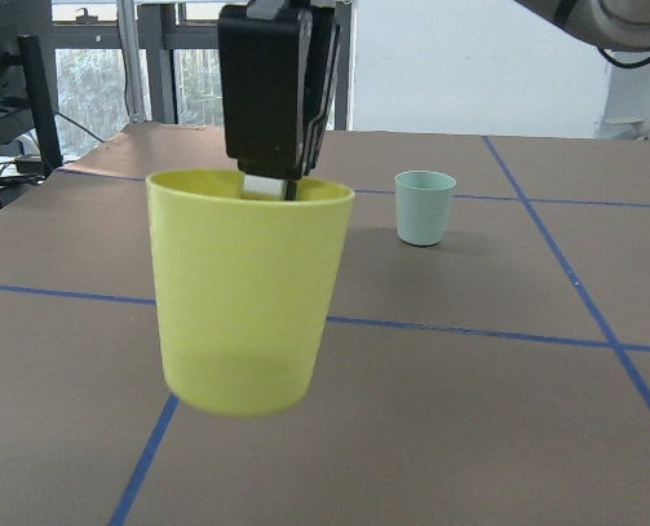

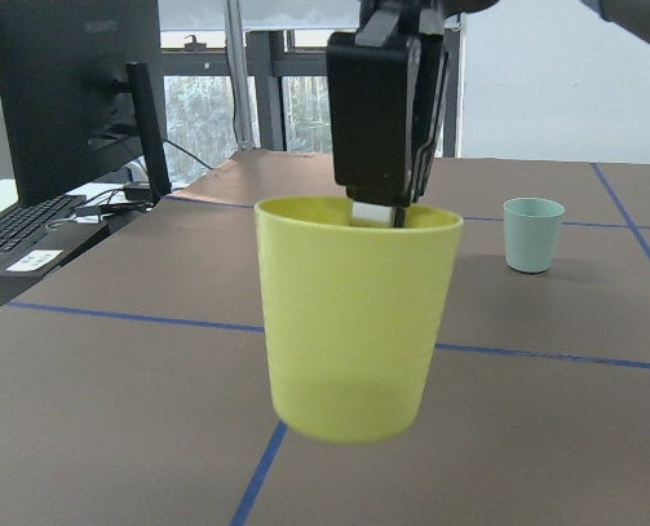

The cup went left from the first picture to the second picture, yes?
No

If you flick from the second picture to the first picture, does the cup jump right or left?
Left

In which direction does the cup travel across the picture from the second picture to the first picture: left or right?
Left

